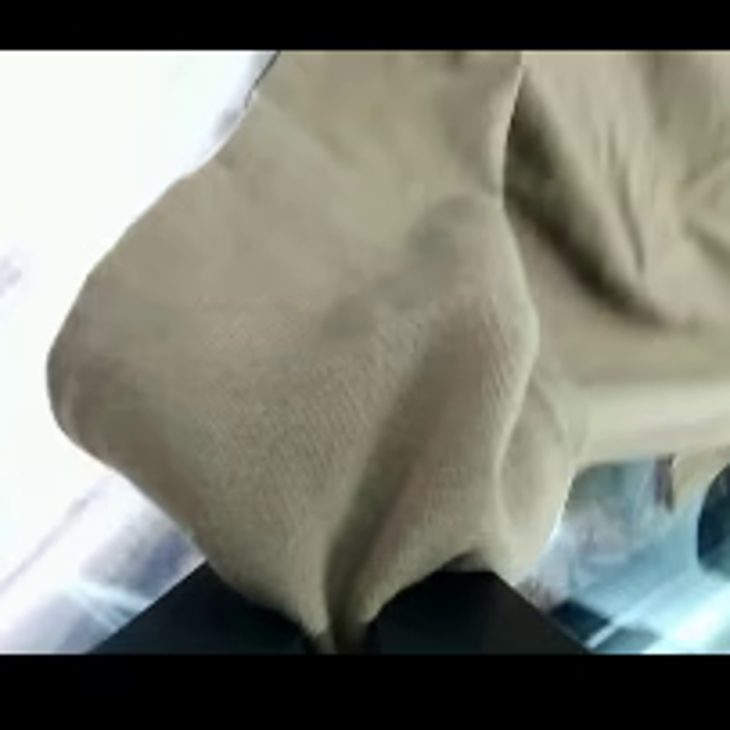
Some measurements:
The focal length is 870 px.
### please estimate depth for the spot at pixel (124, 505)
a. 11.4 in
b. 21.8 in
a. 11.4 in

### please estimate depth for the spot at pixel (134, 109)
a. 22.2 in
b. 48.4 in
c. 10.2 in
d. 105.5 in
c. 10.2 in

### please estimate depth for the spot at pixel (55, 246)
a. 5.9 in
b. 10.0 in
b. 10.0 in

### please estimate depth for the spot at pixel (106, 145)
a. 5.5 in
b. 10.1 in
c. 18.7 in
b. 10.1 in

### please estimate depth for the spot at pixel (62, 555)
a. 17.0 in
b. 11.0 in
b. 11.0 in

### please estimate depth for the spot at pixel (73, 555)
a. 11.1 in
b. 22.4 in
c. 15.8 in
a. 11.1 in

